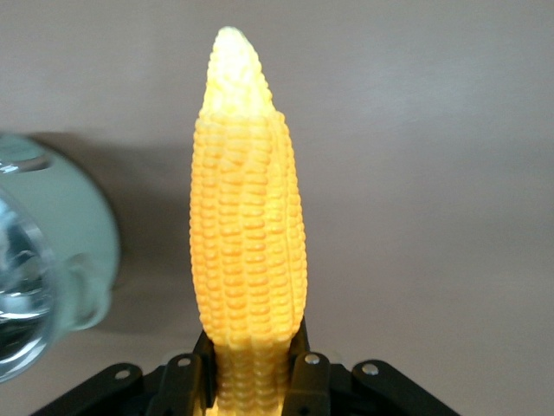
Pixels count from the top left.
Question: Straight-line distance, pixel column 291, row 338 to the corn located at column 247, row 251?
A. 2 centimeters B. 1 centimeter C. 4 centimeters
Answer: C. 4 centimeters

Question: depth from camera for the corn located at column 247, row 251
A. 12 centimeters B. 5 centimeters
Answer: A. 12 centimeters

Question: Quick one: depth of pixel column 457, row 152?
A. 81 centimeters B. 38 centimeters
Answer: B. 38 centimeters

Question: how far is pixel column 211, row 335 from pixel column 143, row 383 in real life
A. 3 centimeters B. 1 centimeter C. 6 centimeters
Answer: A. 3 centimeters

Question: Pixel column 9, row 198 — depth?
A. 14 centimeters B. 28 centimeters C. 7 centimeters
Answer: B. 28 centimeters

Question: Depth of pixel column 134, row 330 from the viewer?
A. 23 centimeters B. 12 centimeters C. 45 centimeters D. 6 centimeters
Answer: C. 45 centimeters

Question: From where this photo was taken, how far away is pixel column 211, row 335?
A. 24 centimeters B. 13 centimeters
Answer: B. 13 centimeters

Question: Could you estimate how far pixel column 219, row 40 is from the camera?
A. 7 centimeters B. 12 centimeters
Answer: B. 12 centimeters

